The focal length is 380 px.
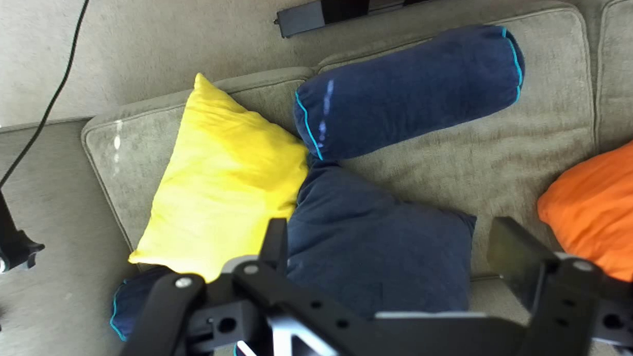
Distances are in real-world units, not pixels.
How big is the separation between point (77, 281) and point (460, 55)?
93.3 centimetres

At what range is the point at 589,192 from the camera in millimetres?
734

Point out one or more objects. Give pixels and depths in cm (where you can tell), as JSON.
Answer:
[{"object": "navy bolster", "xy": [410, 90], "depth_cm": 67.2}, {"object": "dark cable", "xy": [54, 98]}, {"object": "orange pillow", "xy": [605, 206], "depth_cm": 70.8}, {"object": "yellow pillow", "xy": [229, 186], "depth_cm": 73.6}, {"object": "square navy pillow", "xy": [384, 242], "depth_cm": 67.5}]

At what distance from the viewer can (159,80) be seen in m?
1.316

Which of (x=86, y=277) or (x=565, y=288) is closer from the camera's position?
(x=565, y=288)

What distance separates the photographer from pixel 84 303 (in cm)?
87.5

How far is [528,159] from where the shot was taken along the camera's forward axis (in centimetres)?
81.9

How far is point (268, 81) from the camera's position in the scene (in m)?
0.858

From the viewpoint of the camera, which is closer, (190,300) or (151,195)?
(190,300)

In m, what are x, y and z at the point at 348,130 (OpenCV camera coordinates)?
(0.059, -0.089, 0.701)

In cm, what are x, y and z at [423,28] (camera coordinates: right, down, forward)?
(31.9, -44.6, 113.5)

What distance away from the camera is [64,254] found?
33.20 inches

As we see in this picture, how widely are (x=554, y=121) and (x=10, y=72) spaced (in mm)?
1704

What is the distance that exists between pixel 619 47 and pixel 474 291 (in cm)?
58.6

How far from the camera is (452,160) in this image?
83.8cm

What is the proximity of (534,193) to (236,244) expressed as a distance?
652 mm

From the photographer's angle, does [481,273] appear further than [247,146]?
Yes

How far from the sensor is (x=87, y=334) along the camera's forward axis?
34.65 inches
